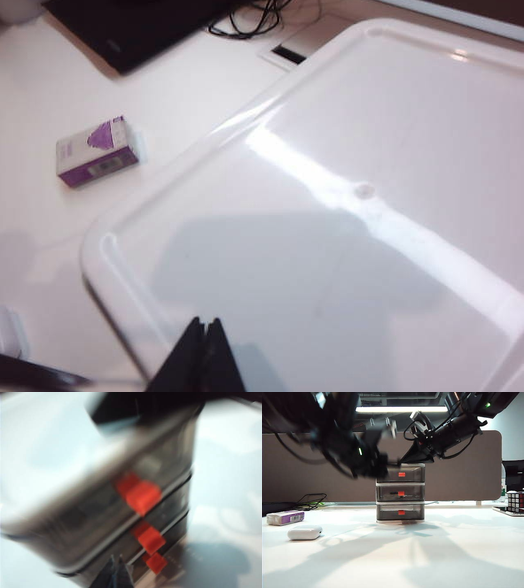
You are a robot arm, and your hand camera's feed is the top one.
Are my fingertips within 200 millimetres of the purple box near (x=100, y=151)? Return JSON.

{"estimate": false}

